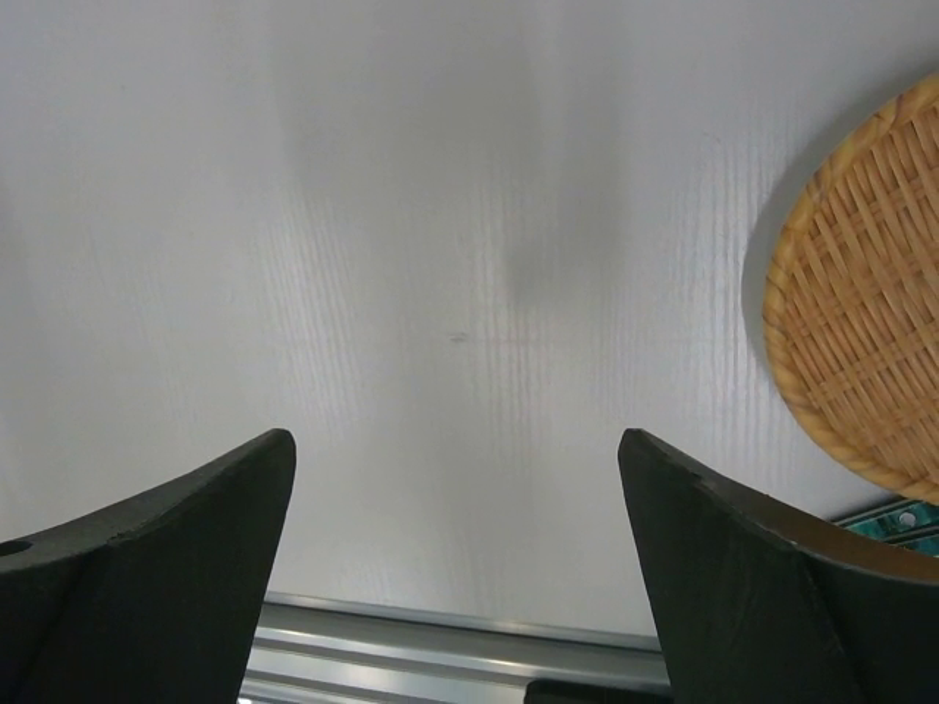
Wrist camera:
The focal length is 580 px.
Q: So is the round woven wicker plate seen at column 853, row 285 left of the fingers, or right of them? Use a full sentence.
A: To bring the tool in line with the round woven wicker plate seen at column 853, row 285, nudge it right.
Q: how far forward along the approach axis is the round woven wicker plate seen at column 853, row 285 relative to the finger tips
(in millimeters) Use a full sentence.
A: Only counting the approach direction, the round woven wicker plate seen at column 853, row 285 is forward of the fingertip plane by 88 millimeters.
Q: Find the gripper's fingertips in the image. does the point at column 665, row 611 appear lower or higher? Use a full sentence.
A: The point at column 665, row 611 is lower in the image.
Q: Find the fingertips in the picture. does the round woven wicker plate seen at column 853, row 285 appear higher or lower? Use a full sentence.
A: In the picture, the round woven wicker plate seen at column 853, row 285 appears higher than the fingertips.
